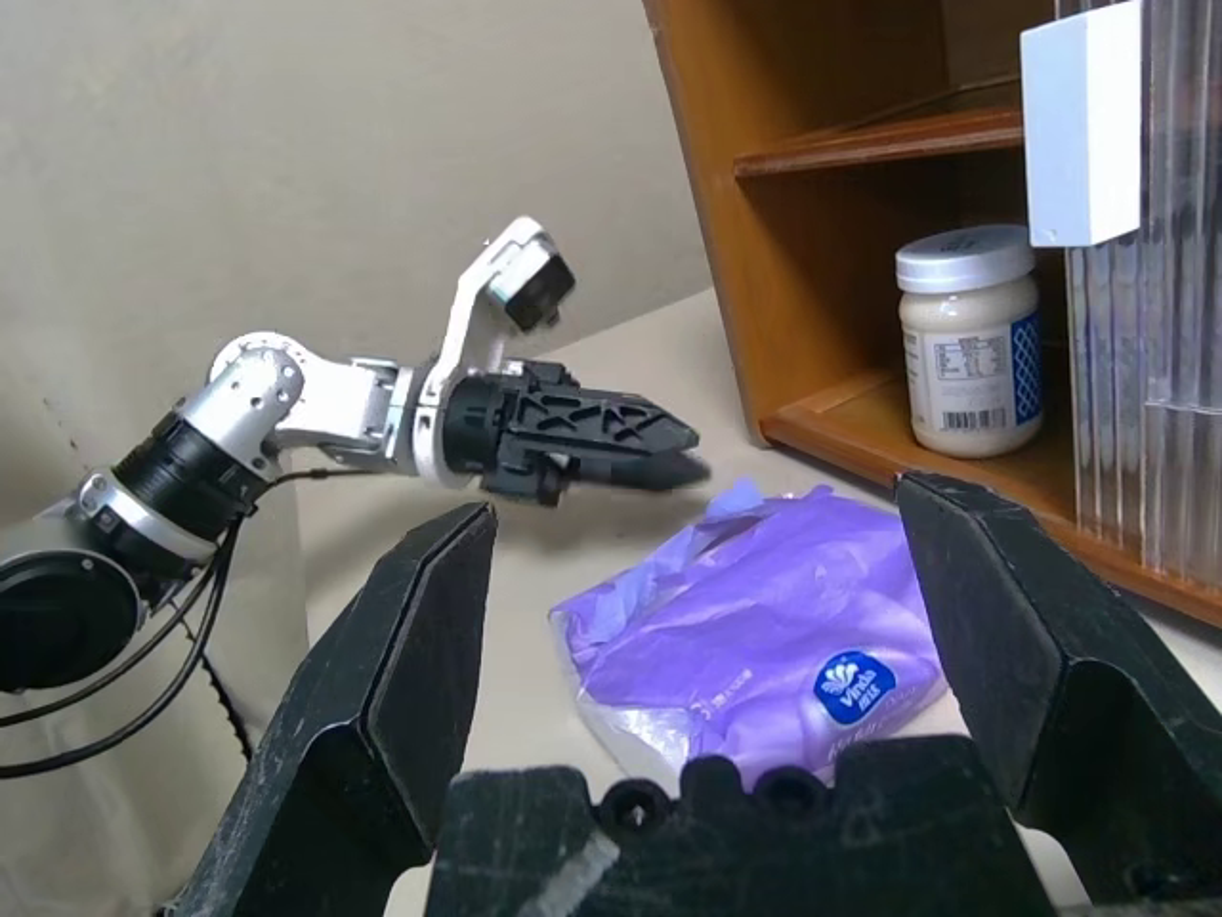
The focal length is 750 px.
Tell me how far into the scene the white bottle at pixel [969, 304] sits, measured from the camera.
32.8 cm, roughly.
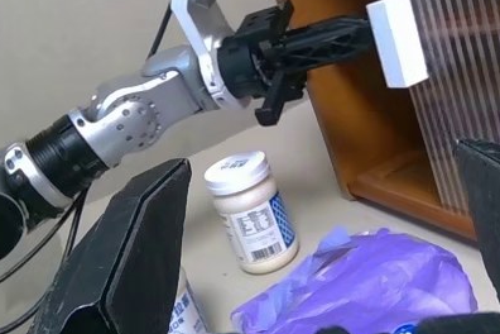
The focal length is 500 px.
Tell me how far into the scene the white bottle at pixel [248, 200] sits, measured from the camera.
40.6 cm, roughly.
